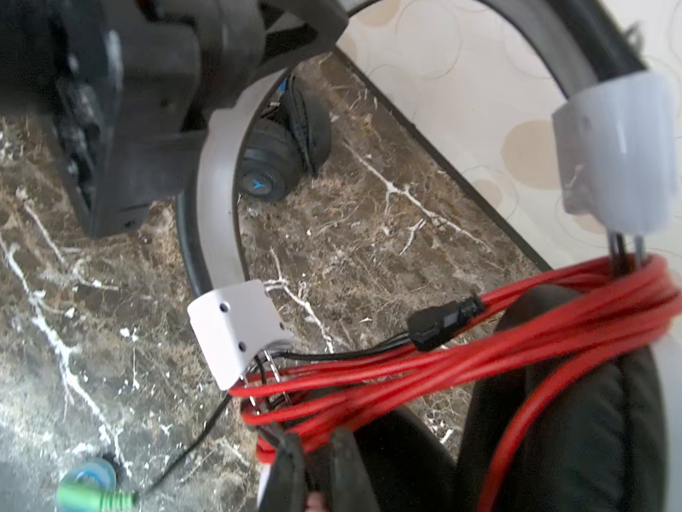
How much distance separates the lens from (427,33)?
0.51m

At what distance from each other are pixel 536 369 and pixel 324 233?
0.41 m

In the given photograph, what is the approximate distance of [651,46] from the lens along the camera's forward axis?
1.209 ft

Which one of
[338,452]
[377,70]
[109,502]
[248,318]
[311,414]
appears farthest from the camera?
[377,70]

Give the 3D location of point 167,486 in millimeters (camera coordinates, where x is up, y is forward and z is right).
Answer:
(-231, 377, -187)

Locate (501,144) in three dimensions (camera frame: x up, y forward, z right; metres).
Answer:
(0.156, 0.545, 0.236)

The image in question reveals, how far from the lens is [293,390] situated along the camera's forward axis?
13.2 centimetres

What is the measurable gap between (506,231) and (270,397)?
1.806 ft

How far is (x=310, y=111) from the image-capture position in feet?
1.40

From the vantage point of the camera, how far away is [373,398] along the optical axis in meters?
0.12

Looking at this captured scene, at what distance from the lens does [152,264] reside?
424 mm

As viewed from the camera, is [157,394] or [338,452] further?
[157,394]

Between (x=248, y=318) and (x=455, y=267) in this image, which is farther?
(x=455, y=267)

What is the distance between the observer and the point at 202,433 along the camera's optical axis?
396 millimetres

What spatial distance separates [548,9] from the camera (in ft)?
0.32

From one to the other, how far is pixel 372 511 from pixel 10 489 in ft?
1.52

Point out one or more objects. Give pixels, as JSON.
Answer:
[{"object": "red cord", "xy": [526, 330]}]

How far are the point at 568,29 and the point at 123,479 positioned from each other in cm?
48.2
